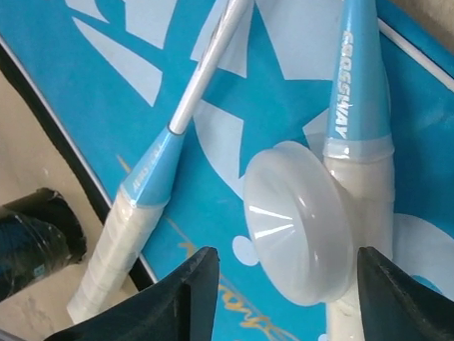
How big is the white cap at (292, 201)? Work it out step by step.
Actual size ≈ 5.8 cm
Edge pixels: (278, 145), (318, 302)
Size in pixels = sqrt((318 - 278)^2 + (302 - 145)^2) = 162 px
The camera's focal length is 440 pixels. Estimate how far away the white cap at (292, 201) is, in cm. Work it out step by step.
Distance from the camera = focal length * actual size / size in pixels = 440 * 5.8 / 162 = 15.8 cm
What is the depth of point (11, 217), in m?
0.318
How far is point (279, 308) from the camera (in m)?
0.228
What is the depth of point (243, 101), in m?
0.182
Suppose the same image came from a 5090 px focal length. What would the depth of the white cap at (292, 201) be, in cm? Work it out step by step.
Distance from the camera = focal length * actual size / size in pixels = 5090 * 5.8 / 162 = 182.2 cm
